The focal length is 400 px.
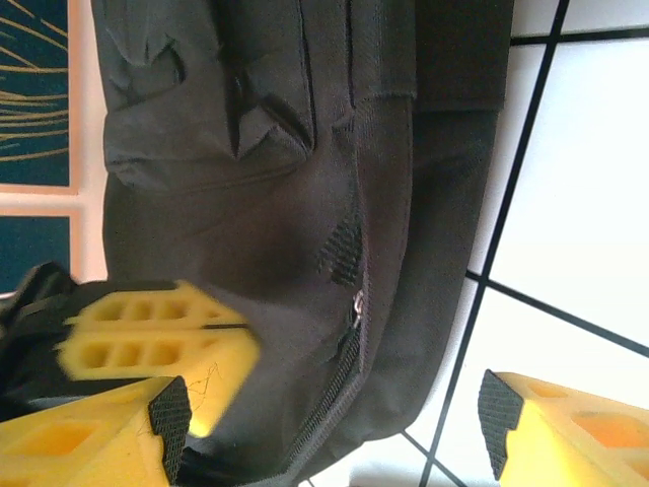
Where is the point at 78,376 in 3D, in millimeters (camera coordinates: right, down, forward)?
(-81, 42, 130)

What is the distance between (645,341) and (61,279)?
235mm

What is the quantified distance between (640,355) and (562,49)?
0.114 meters

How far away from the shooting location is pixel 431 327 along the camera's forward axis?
0.603 ft

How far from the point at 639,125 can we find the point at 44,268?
245 mm

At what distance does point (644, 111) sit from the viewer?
0.431 ft

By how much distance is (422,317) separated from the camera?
18.2cm

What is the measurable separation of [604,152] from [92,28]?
604mm

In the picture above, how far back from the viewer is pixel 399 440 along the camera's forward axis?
8.87 inches

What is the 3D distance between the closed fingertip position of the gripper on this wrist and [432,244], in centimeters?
10.0

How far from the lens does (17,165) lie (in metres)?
0.518

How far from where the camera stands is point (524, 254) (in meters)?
0.165

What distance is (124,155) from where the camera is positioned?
31.2cm

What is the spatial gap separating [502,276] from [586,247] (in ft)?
0.117

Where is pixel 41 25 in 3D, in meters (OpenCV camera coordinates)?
(-0.349, -0.273, 0.489)

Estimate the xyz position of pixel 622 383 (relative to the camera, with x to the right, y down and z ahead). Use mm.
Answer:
(105, 48, 140)

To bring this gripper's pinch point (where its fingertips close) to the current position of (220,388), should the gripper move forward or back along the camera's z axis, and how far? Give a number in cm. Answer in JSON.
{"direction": "forward", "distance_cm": 5.1}

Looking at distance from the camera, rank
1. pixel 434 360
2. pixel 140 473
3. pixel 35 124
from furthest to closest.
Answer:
pixel 35 124 → pixel 434 360 → pixel 140 473

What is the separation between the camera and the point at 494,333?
0.583 feet

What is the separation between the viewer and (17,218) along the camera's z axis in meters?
0.535

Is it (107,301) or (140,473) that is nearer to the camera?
(140,473)

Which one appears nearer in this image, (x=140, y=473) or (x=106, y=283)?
(x=140, y=473)

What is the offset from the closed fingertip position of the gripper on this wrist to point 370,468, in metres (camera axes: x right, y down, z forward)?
(0.027, 0.101, 0.152)

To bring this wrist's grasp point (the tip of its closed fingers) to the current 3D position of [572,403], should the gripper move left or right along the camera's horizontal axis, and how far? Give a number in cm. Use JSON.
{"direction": "right", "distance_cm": 4.3}

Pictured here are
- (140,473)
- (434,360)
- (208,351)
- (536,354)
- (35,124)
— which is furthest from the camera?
(35,124)

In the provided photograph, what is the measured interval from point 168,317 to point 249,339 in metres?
0.034

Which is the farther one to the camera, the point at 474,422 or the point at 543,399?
the point at 474,422
